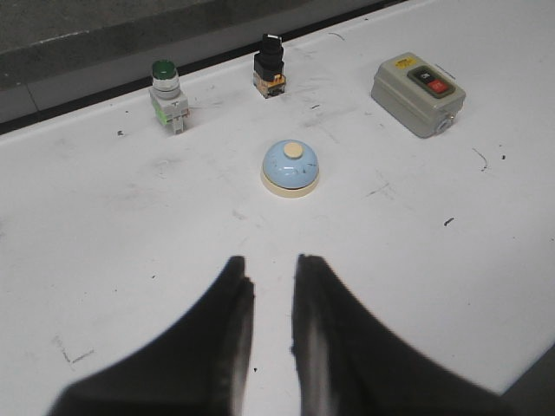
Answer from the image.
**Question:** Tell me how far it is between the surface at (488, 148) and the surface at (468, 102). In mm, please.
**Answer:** 81 mm.

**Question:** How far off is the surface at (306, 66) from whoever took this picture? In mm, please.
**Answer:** 583 mm.

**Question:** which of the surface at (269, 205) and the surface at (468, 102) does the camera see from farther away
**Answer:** The surface at (468, 102).

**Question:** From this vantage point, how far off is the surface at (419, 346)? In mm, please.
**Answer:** 359 mm.

